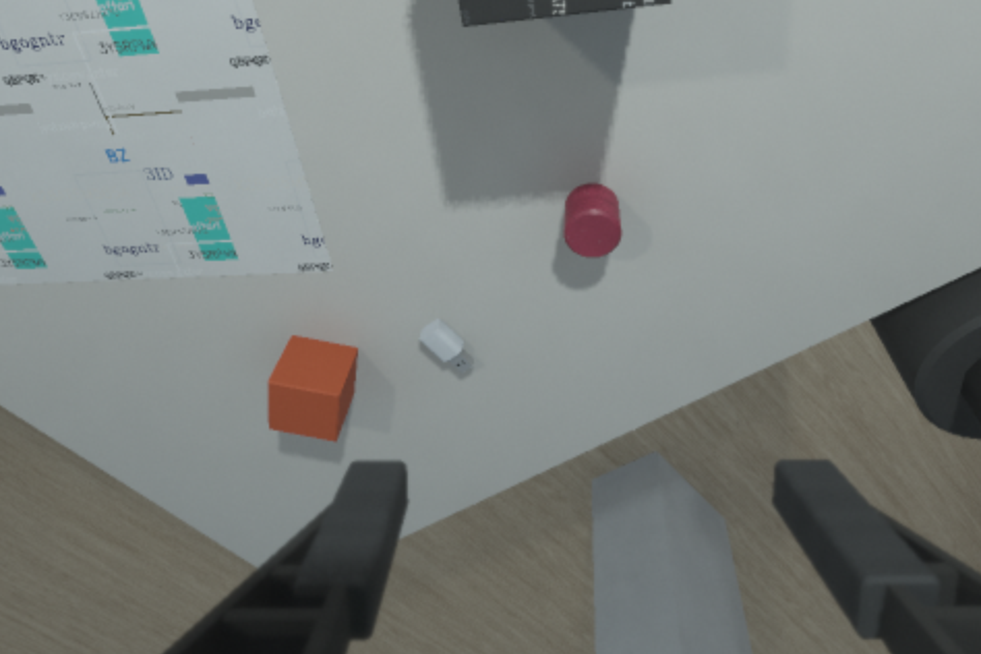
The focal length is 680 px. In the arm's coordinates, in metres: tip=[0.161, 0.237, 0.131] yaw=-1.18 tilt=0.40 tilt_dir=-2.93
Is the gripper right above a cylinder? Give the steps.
Cylinder: at (592, 220)
Going straight down, the gripper lands at: (580, 35)
Gap right in the picture ≈ 0.008 m
Gap up in the picture ≈ -0.069 m
Picture right, in the arm's axes = (cos(yaw), sin(yaw)) = (cos(-1.18), sin(-1.18)) = (0.381, -0.925)
Picture up, in the arm's axes = (-sin(yaw), cos(yaw)) = (0.925, 0.381)
Move = gap right × picture right + gap up × picture up = 0.008 × (0.381, -0.925) + (-0.069) × (0.925, 0.381) = (-0.061, -0.034) m
Goal = tip + move = (0.161, 0.237) + (-0.061, -0.034) = (0.100, 0.203) m
Distance to move = √((-0.061)² + (-0.034)²) = 0.070 m
Lined up (within 0.02 m)? 0.070 ≥ 0.02, so no
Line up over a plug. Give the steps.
Plug: at (446, 344)
Going straight down, the gripper lands at: (580, 35)
Gap right in the picture ≈ -0.062 m
Gap up in the picture ≈ -0.155 m
Picture right, in the arm's axes = (cos(yaw), sin(yaw)) = (cos(-1.18), sin(-1.18)) = (0.381, -0.925)
Picture up, in the arm's axes = (-sin(yaw), cos(yaw)) = (0.925, 0.381)
Move = gap right × picture right + gap up × picture up = -0.062 × (0.381, -0.925) + (-0.155) × (0.925, 0.381) = (-0.167, -0.002) m
Goal = tip + move = (0.161, 0.237) + (-0.167, -0.002) = (-0.006, 0.235) m
Distance to move = √((-0.167)² + (-0.002)²) = 0.167 m
Lined up to begin with (within 0.02 m)? 0.167 ≥ 0.02, so no
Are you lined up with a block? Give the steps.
Block: at (311, 388)
Going straight down, the gripper lands at: (580, 35)
Gap right in the picture ≈ -0.126 m
Gap up in the picture ≈ -0.167 m
Picture right, in the arm's axes = (cos(yaw), sin(yaw)) = (cos(-1.18), sin(-1.18)) = (0.381, -0.925)
Picture up, in the arm's axes = (-sin(yaw), cos(yaw)) = (0.925, 0.381)
Move = gap right × picture right + gap up × picture up = -0.126 × (0.381, -0.925) + (-0.167) × (0.925, 0.381) = (-0.202, 0.053) m
Goal = tip + move = (0.161, 0.237) + (-0.202, 0.053) = (-0.041, 0.290) m
Distance to move = √((-0.202)² + 0.053²) = 0.209 m
Lined up (within 0.02 m)? 0.209 ≥ 0.02, so no
